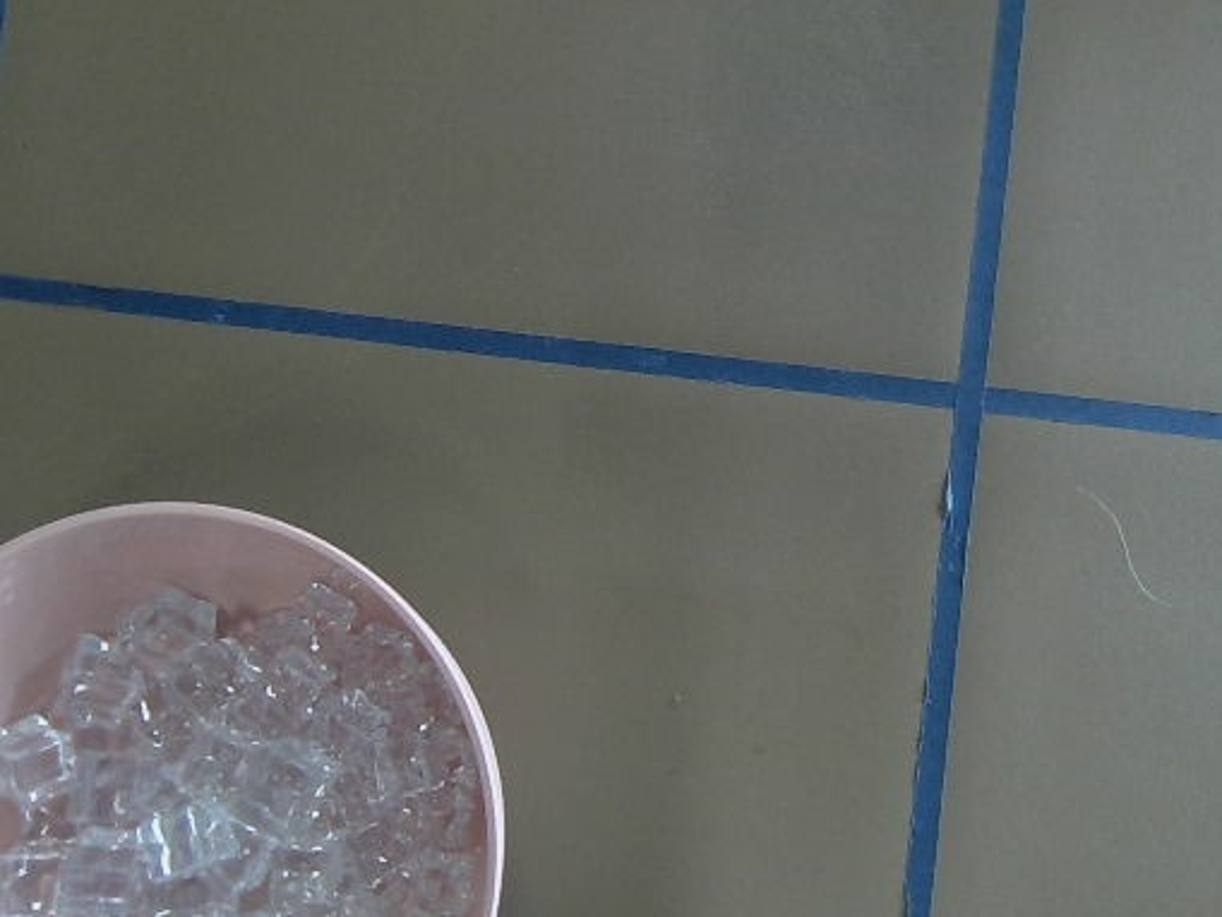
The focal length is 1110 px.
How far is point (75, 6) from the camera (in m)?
0.449
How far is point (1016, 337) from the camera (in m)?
0.422
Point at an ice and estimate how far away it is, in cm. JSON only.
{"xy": [27, 757], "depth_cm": 36.9}
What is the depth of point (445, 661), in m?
0.322
